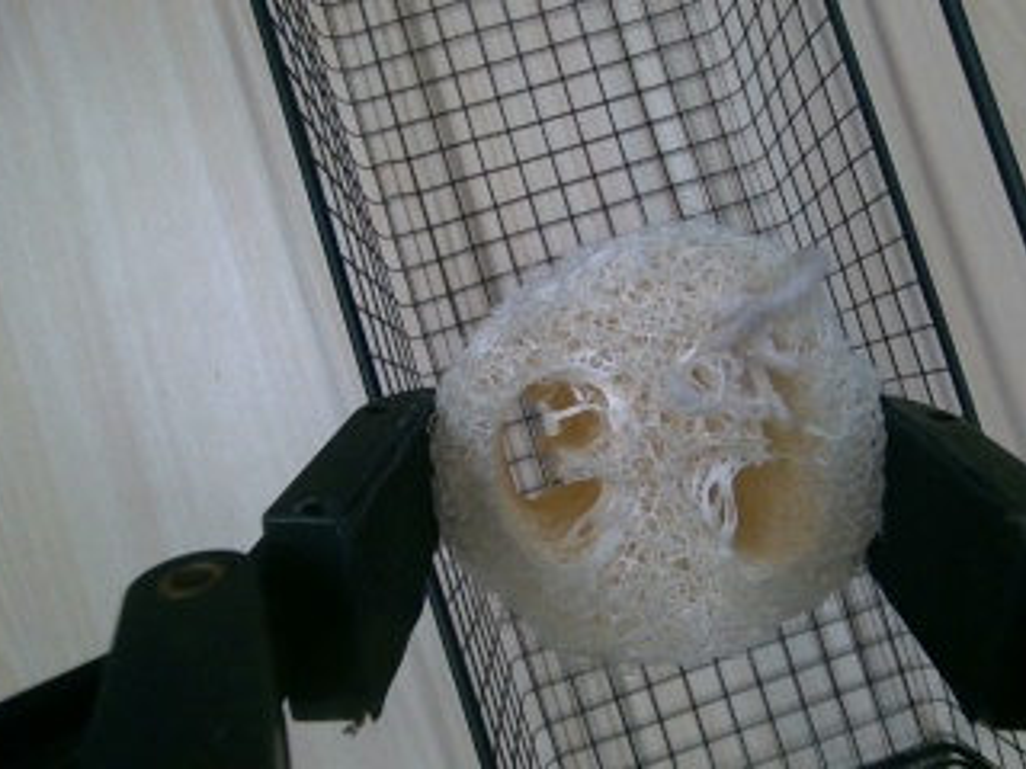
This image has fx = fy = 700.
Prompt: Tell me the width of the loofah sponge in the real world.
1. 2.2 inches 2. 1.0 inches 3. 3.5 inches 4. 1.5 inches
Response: 1

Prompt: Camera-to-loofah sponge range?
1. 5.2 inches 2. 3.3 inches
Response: 2

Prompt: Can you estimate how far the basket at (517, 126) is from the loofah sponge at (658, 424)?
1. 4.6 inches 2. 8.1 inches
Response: 2

